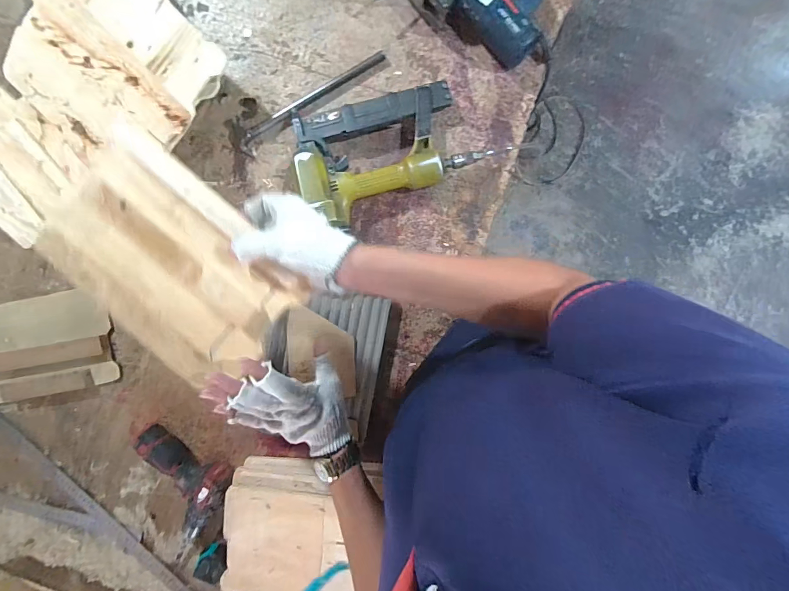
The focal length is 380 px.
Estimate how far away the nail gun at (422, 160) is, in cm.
64.8
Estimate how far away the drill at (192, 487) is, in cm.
70.9
